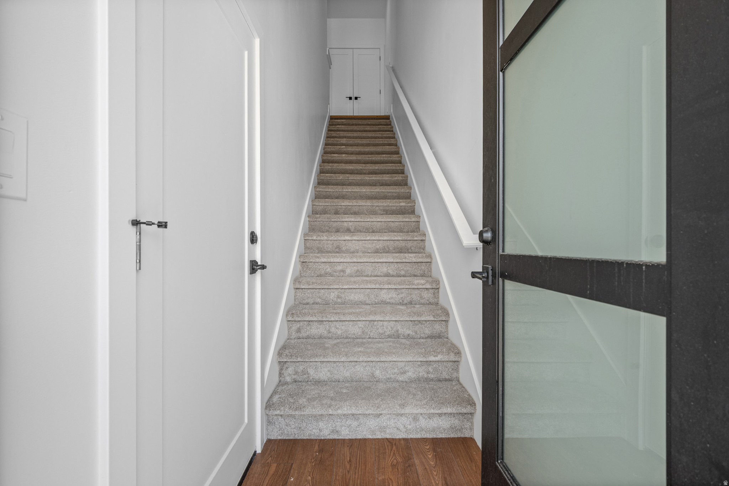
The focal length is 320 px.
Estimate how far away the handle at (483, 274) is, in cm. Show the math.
Edges: (470, 275), (492, 275)
Actual span ≈ 7.5 cm
Span in the image = 492 - 470 = 22 px
Depth = focal length · actual span / span in the image = 320 · 7.5 / 22 = 109.1 cm
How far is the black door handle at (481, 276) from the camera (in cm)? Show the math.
Edges: (470, 275), (492, 275)
Actual span ≈ 7.5 cm
Span in the image = 492 - 470 = 22 px
Depth = focal length · actual span / span in the image = 320 · 7.5 / 22 = 109.1 cm
